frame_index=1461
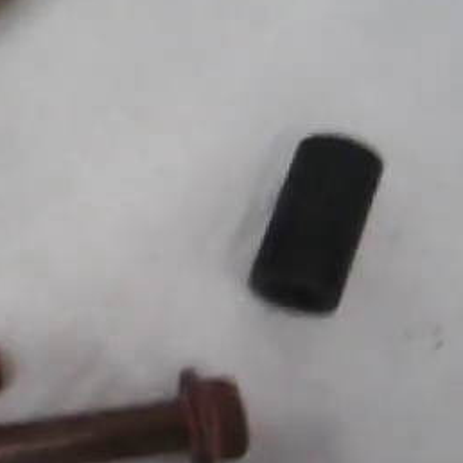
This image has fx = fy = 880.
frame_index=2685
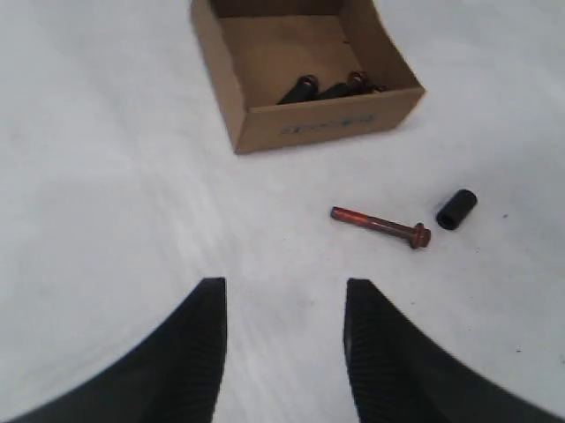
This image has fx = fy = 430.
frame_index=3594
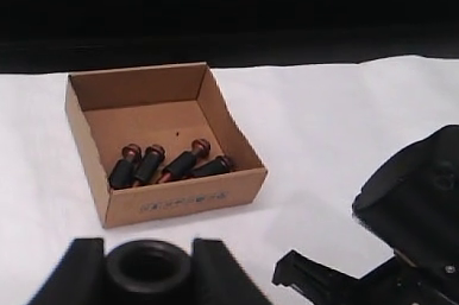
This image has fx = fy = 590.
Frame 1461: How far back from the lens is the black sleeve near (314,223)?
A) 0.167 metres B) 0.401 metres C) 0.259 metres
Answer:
A) 0.167 metres
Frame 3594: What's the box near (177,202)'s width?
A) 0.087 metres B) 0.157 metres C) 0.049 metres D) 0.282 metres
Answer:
B) 0.157 metres
